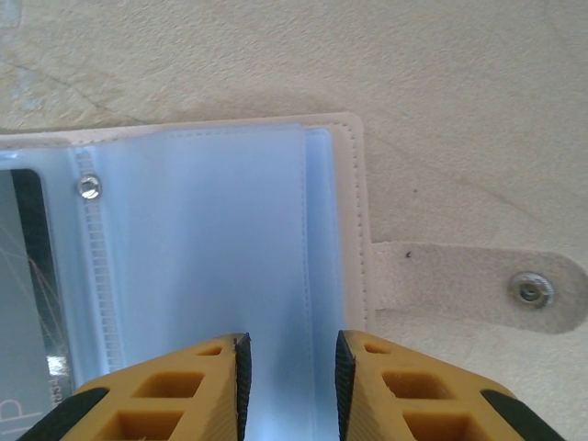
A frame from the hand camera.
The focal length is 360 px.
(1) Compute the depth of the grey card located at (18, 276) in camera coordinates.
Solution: 3.8 in
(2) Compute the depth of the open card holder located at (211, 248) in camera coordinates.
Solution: 4.1 in
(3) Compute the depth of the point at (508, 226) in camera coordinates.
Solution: 4.9 in
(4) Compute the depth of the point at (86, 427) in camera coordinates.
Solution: 2.1 in
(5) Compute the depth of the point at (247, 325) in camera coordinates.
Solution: 4.2 in
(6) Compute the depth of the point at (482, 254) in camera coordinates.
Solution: 4.1 in
